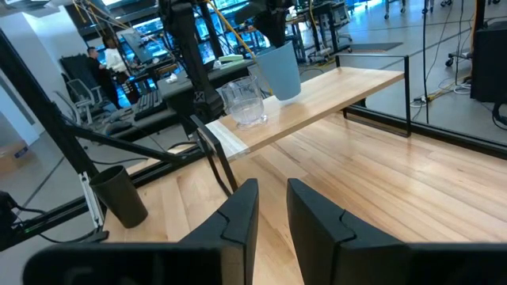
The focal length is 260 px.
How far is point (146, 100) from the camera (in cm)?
129.0
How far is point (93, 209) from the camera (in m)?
0.636
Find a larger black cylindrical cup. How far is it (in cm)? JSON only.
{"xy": [112, 185], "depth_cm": 52.8}
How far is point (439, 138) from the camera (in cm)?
52.7
